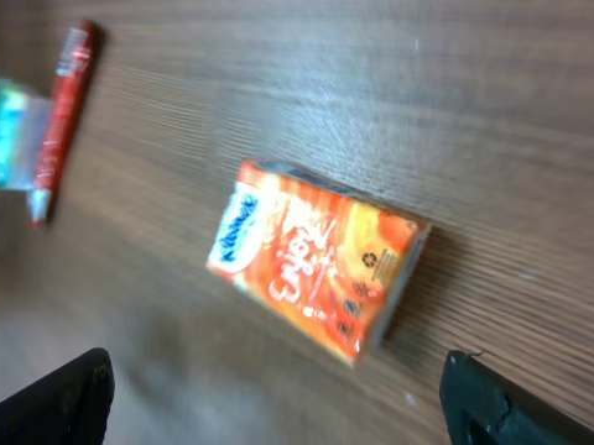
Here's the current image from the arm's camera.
The packet at (314, 251) lies roughly 5.1 centimetres from the fingertips.
